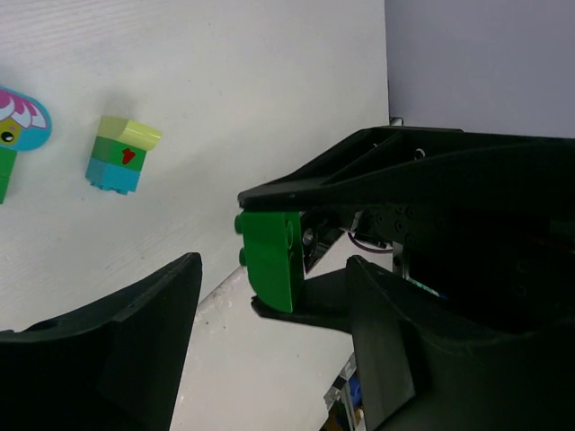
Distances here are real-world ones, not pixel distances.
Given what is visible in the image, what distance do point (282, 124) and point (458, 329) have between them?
437 mm

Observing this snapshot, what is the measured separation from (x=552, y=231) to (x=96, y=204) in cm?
32.7

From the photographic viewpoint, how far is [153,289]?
0.332 feet

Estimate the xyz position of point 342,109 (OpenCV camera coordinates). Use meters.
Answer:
(0.098, -0.187, 0.585)

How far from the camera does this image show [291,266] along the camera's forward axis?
0.493 ft

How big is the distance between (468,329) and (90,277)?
13.34 inches

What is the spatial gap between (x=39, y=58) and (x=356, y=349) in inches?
11.65

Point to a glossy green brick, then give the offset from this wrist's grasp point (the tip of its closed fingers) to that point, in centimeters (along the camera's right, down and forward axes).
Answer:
[270, 256], offset (0.0, -0.2, -0.1)

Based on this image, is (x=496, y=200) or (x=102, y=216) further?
(x=102, y=216)

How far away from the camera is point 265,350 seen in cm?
58.8

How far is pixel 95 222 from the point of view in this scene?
319 millimetres

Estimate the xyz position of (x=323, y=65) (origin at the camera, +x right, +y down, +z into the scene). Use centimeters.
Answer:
(5.9, -22.9, 51.7)

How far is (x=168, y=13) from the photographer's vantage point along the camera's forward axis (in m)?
0.321

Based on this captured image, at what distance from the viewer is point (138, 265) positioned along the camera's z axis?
36.5 cm

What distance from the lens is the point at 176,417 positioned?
0.466 metres

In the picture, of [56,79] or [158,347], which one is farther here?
[56,79]

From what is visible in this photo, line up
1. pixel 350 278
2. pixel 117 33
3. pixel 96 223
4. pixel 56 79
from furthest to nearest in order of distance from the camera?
pixel 96 223 → pixel 117 33 → pixel 56 79 → pixel 350 278

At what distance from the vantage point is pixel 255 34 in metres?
0.405
